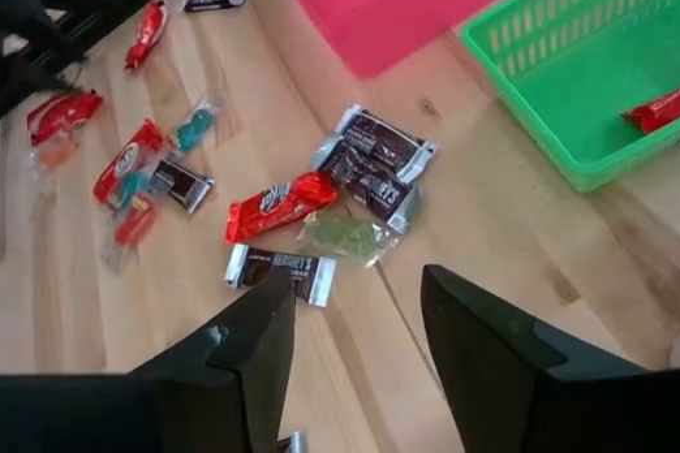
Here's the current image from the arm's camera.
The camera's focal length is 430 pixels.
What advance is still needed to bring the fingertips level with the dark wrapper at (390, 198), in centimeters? 15.8 cm.
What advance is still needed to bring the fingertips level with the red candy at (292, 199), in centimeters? 17.7 cm.
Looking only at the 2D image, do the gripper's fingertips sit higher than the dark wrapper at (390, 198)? No.
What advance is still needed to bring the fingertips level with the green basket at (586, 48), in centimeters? 18.3 cm.
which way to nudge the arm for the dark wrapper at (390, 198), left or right Right.
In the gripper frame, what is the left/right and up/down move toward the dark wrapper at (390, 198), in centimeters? 2.7 cm right and 2.8 cm down.
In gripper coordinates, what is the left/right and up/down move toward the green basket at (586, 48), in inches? 5.8 in right and 2.4 in up.
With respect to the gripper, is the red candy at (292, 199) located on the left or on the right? Left.
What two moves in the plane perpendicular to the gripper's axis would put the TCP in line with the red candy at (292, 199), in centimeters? 3.6 cm left and 3.5 cm down.
